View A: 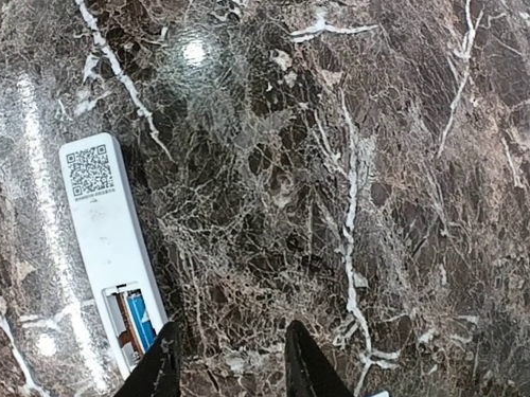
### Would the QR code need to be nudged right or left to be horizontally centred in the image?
Right.

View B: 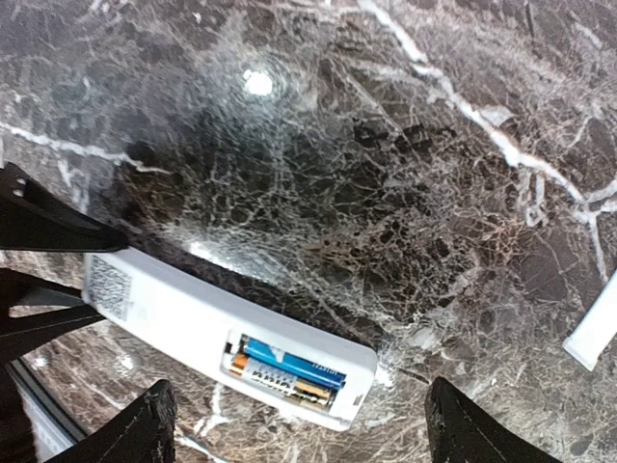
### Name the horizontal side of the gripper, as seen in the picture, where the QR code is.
Left.

